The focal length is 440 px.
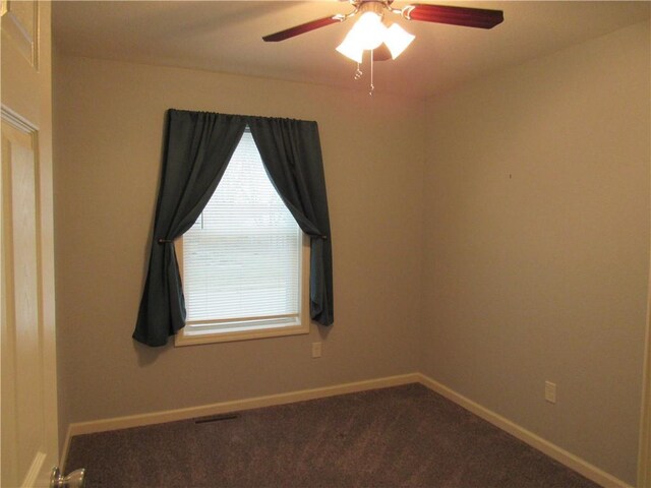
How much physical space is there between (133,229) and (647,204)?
3.07m

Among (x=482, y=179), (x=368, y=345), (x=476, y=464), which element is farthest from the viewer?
(x=368, y=345)

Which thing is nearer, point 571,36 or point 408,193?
point 571,36

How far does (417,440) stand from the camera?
293cm

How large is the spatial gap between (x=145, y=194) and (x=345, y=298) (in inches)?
68.7

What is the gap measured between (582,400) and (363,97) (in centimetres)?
265

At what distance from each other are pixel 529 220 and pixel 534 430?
4.53 feet

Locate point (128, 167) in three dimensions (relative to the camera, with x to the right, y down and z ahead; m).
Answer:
(-1.34, -0.52, 2.98)

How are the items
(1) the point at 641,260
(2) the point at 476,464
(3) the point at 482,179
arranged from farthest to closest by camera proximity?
(3) the point at 482,179, (2) the point at 476,464, (1) the point at 641,260

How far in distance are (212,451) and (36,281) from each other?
7.54 feet

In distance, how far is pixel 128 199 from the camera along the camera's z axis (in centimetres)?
299

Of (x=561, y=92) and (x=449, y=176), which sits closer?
(x=561, y=92)

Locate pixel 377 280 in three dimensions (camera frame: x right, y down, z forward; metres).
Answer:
(0.45, 0.31, 3.78)

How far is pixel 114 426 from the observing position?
3.03 metres

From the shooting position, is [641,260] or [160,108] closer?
[641,260]

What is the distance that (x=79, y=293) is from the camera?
293 centimetres

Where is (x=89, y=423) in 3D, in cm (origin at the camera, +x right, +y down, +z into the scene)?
(-161, 122, 298)

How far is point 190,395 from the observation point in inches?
127

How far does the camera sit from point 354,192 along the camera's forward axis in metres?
3.63

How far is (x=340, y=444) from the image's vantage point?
2.87 meters

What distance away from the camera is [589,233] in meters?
2.49

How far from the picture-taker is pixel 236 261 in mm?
3326

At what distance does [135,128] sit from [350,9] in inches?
66.3
